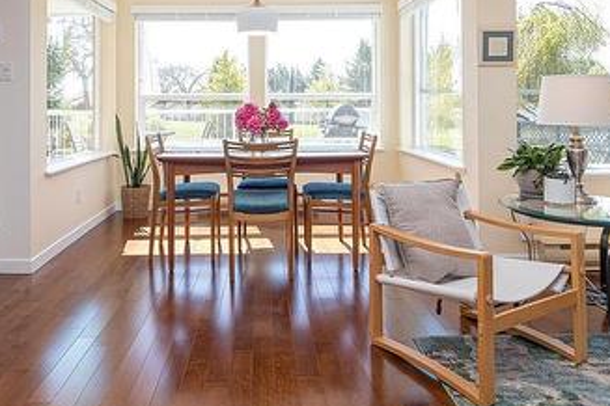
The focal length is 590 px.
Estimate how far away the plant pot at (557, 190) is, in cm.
306.6
